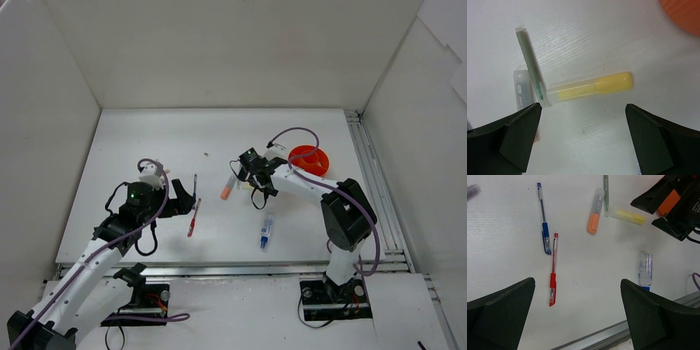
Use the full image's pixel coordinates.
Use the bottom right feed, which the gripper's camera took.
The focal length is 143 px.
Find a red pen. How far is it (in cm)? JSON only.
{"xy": [553, 269], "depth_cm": 29.2}
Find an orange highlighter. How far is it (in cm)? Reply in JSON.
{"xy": [594, 211], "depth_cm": 34.2}
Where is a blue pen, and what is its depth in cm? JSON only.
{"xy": [543, 218], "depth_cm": 28.9}
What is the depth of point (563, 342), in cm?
29.3
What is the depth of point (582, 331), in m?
0.31
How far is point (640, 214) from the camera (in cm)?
42.0
